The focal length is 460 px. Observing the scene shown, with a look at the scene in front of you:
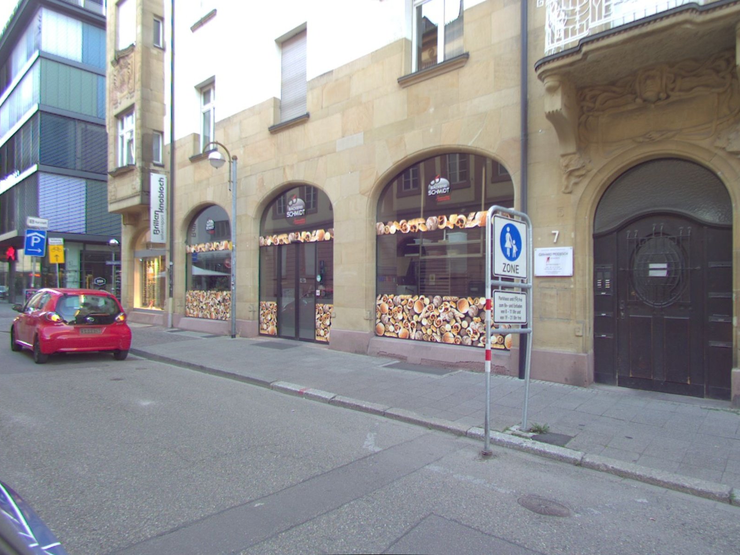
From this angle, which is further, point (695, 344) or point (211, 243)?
point (211, 243)

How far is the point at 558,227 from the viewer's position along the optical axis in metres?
6.52

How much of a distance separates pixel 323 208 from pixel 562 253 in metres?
8.88

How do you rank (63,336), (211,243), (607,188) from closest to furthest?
(607,188) → (63,336) → (211,243)

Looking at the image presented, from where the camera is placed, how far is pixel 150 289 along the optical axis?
17.1 metres

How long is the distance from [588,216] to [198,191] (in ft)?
36.4

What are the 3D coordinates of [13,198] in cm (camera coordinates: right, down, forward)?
(-2290, -492, 3014)

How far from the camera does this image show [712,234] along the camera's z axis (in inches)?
217

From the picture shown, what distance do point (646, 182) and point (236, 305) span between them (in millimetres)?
9934

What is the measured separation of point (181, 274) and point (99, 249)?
1732 centimetres

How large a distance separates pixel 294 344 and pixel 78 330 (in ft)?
14.0

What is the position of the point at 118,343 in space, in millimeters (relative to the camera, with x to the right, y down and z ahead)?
(-5208, 1333, 9667)

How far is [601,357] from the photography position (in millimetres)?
6412

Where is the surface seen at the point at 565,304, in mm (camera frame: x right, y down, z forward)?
(2749, 366, 6429)

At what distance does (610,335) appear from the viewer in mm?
6286

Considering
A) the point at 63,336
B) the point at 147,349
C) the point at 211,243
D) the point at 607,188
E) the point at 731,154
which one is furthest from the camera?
the point at 211,243

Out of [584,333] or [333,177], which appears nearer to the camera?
[584,333]

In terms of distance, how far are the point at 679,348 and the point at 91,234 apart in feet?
98.6

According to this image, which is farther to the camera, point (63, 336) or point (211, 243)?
point (211, 243)

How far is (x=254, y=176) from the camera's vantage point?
11736 mm

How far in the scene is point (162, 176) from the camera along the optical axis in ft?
50.1

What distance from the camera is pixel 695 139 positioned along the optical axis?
5458mm

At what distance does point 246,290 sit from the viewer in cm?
1197
